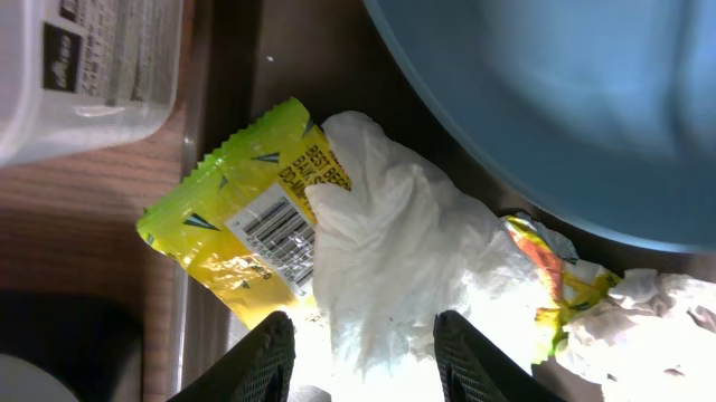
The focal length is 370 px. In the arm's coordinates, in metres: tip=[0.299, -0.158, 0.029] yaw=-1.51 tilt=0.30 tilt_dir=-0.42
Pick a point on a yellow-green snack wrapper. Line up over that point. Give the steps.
Yellow-green snack wrapper: pixel (241, 212)
Going straight down, the gripper lands at: (357, 330)
Error right in the picture ≈ -0.030 m
Error up in the picture ≈ 0.030 m
Picture right, in the arm's axes = (cos(yaw), sin(yaw)) = (cos(-1.51), sin(-1.51)) = (0.061, -0.998)
Picture up, in the arm's axes = (-sin(yaw), cos(yaw)) = (0.998, 0.061)
Move = error right × picture right + error up × picture up = -0.030 × (0.061, -0.998) + 0.030 × (0.998, 0.061) = (0.028, 0.032) m
New position = tip + move = (0.299, -0.158) + (0.028, 0.032) = (0.327, -0.126) m
Length of the move = √(0.028² + 0.032²) = 0.043 m
Lined up already (within 0.02 m)? 0.043 ≥ 0.02, so no
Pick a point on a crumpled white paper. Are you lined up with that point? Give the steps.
Crumpled white paper: pixel (392, 246)
Going straight down, the gripper lands at: (357, 330)
Error right in the picture ≈ 0.009 m
Error up in the picture ≈ 0.022 m
Picture right, in the arm's axes = (cos(yaw), sin(yaw)) = (cos(-1.51), sin(-1.51)) = (0.061, -0.998)
Picture up, in the arm's axes = (-sin(yaw), cos(yaw)) = (0.998, 0.061)
Move = error right × picture right + error up × picture up = 0.009 × (0.061, -0.998) + 0.022 × (0.998, 0.061) = (0.023, -0.008) m
New position = tip + move = (0.299, -0.158) + (0.023, -0.008) = (0.322, -0.166) m
Length of the move = √(0.023² + (-0.008)²) = 0.024 m
Lined up (within 0.02 m)? 0.024 ≥ 0.02, so no
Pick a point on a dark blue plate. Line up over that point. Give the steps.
Dark blue plate: pixel (559, 102)
Going straight down, the gripper lands at: (357, 330)
Error right in the picture ≈ 0.073 m
Error up in the picture ≈ 0.063 m
Picture right, in the arm's axes = (cos(yaw), sin(yaw)) = (cos(-1.51), sin(-1.51)) = (0.061, -0.998)
Picture up, in the arm's axes = (-sin(yaw), cos(yaw)) = (0.998, 0.061)
Move = error right × picture right + error up × picture up = 0.073 × (0.061, -0.998) + 0.063 × (0.998, 0.061) = (0.067, -0.069) m
New position = tip + move = (0.299, -0.158) + (0.067, -0.069) = (0.366, -0.227) m
Length of the move = √(0.067² + (-0.069)²) = 0.096 m
Lined up already (within 0.02 m)? 0.096 ≥ 0.02, so no
